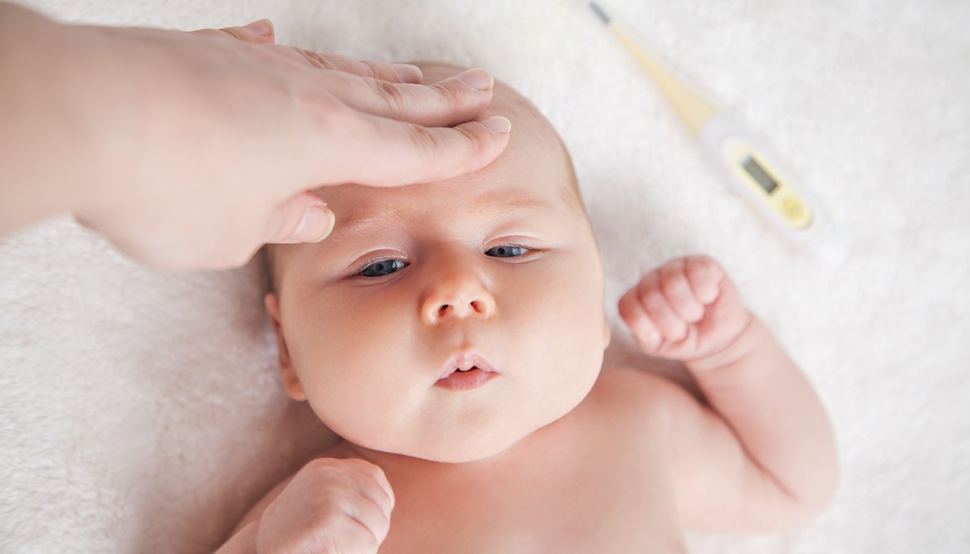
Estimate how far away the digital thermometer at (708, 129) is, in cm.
58.6
